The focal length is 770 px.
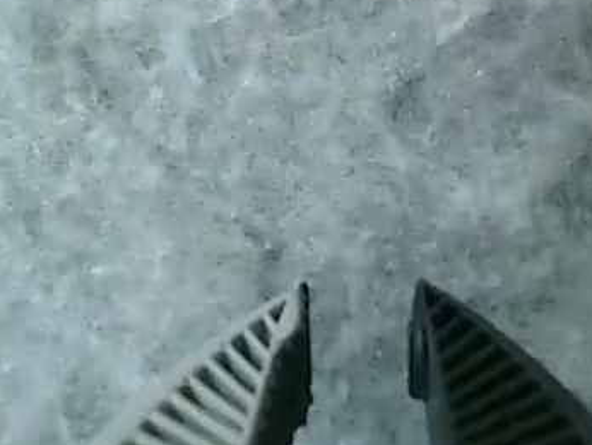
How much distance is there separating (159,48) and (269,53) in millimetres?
23

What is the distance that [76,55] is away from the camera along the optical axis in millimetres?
168

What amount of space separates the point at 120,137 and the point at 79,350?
0.043 meters

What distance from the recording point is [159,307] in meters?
0.153

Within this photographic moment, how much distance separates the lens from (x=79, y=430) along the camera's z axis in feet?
0.494

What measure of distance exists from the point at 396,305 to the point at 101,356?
0.187ft

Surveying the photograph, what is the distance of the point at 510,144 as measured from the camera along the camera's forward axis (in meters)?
0.147

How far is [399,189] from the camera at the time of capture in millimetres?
149

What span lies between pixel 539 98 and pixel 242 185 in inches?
2.41

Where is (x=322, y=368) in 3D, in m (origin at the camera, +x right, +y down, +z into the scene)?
(0.005, 0.027, 0.144)

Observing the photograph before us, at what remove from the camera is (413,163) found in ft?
0.491

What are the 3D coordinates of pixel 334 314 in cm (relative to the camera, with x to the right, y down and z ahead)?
(0.7, 1.7, 14.6)

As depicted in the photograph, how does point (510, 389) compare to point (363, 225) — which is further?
point (363, 225)

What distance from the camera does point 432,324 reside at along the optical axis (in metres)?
0.123

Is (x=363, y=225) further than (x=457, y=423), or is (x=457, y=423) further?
(x=363, y=225)

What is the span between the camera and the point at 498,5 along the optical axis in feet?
0.504

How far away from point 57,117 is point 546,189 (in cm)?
10.0

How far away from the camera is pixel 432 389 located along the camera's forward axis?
0.370 ft

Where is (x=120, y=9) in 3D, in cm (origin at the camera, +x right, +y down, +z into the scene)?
(-3.6, -4.5, 16.9)

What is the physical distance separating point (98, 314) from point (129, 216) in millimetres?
20

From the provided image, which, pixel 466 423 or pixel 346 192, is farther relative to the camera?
pixel 346 192
